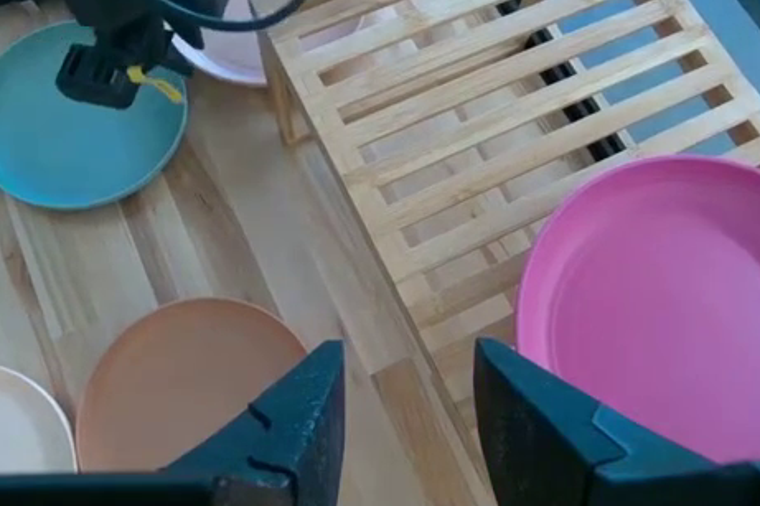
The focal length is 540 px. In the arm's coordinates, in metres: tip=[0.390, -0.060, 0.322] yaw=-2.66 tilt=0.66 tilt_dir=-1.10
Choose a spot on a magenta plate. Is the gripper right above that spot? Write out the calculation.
Magenta plate: pixel (699, 297)
Spot straight below the gripper: (370, 420)
Gap right in the image ≈ 0.169 m
Gap up in the image ≈ 0.056 m
Image right, in the arm's axes = (cos(yaw), sin(yaw)) = (cos(-2.66), sin(-2.66)) = (-0.886, -0.463)
Image up, in the arm's axes = (-sin(yaw), cos(yaw)) = (0.463, -0.886)
Move = gap right * image right + gap up * image up = 0.169 * (-0.886, -0.463) + 0.056 * (0.463, -0.886) = (-0.124, -0.128) m
Target = tip + move = (0.390, -0.060) + (-0.124, -0.128) = (0.266, -0.188) m
Length of the move = sqrt((-0.124)^2 + (-0.128)^2) = 0.178 m
Lined up (within 0.02 m)? 0.178 >= 0.02, so no
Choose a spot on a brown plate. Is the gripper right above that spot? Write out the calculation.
Brown plate: pixel (200, 355)
Spot straight below the gripper: (370, 420)
Gap right in the image ≈ -0.138 m
Gap up in the image ≈ 0.051 m
Image right, in the arm's axes = (cos(yaw), sin(yaw)) = (cos(-2.66), sin(-2.66)) = (-0.886, -0.463)
Image up, in the arm's axes = (-sin(yaw), cos(yaw)) = (0.463, -0.886)
Move = gap right * image right + gap up * image up = -0.138 * (-0.886, -0.463) + 0.051 * (0.463, -0.886) = (0.146, 0.019) m
Target = tip + move = (0.390, -0.060) + (0.146, 0.019) = (0.536, -0.041) m
Length of the move = sqrt(0.146^2 + 0.019^2) = 0.147 m
Lined up (within 0.02 m)? 0.147 >= 0.02, so no
